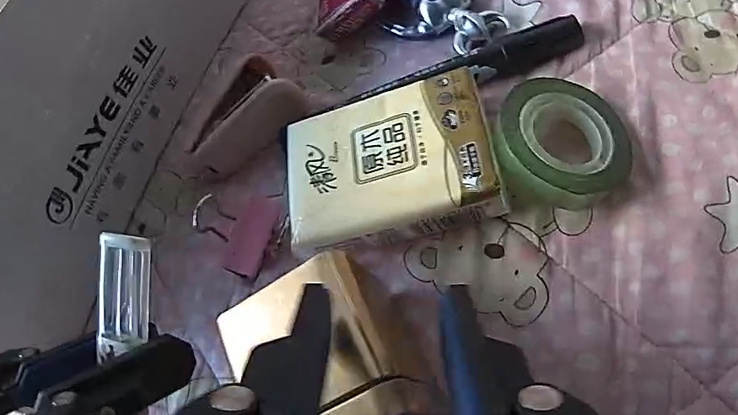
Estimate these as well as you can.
Operator: Determine whether the box seen at 404,162 is narrower than 10 centimeters. Reply YES or NO.
Robot: YES
